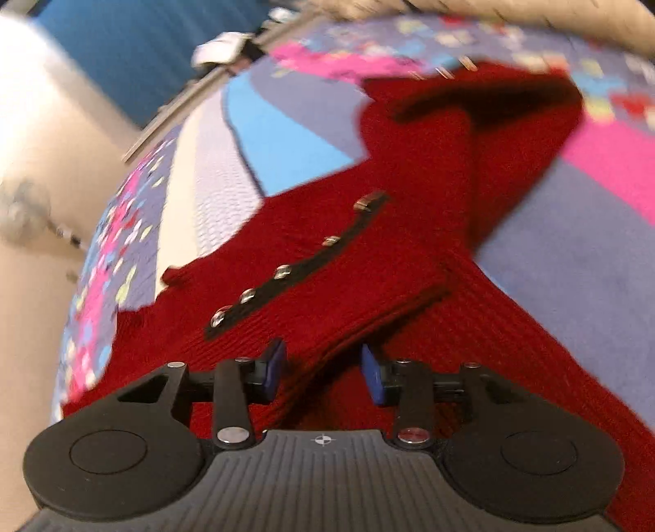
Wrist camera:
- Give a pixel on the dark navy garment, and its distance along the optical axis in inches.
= not visible
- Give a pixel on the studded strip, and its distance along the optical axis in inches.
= x=286, y=274, 7.3 inches
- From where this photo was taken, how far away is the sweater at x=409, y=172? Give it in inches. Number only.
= 7.3
